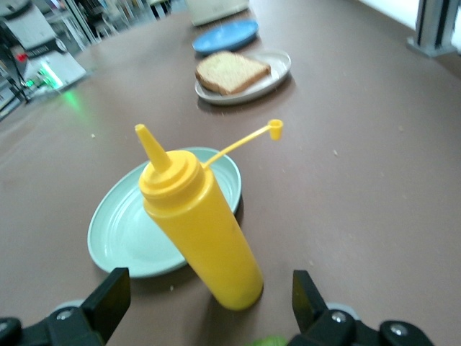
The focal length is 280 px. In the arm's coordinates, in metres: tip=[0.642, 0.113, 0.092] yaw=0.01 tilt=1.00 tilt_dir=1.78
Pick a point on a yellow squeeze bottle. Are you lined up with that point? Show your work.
Yellow squeeze bottle: pixel (202, 231)
Going straight down, the gripper lands at: (253, 333)
Gap right in the image ≈ -0.002 m
Gap up in the image ≈ 0.021 m
Image right, in the arm's axes = (cos(yaw), sin(yaw)) = (cos(0.01), sin(0.01)) = (1.000, 0.010)
Image up, in the arm's axes = (-sin(yaw), cos(yaw)) = (-0.010, 1.000)
Move = gap right × image right + gap up × image up = -0.002 × (1.000, 0.010) + 0.021 × (-0.010, 1.000) = (-0.002, 0.021) m
New position = tip + move = (0.642, 0.113) + (-0.002, 0.021) = (0.640, 0.134) m
Length of the move = √((-0.002)² + 0.021²) = 0.021 m
Lined up (within 0.02 m)? 0.021 ≥ 0.02, so no
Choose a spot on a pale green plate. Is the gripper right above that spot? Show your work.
Pale green plate: pixel (123, 231)
Going straight down, the gripper lands at: (253, 333)
Gap right in the image ≈ -0.155 m
Gap up in the image ≈ 0.133 m
Image right, in the arm's axes = (cos(yaw), sin(yaw)) = (cos(0.01), sin(0.01)) = (1.000, 0.010)
Image up, in the arm's axes = (-sin(yaw), cos(yaw)) = (-0.010, 1.000)
Move = gap right × image right + gap up × image up = -0.155 × (1.000, 0.010) + 0.133 × (-0.010, 1.000) = (-0.156, 0.131) m
New position = tip + move = (0.642, 0.113) + (-0.156, 0.131) = (0.486, 0.244) m
Length of the move = √((-0.156)² + 0.131²) = 0.204 m
Lined up (within 0.02 m)? 0.204 ≥ 0.02, so no
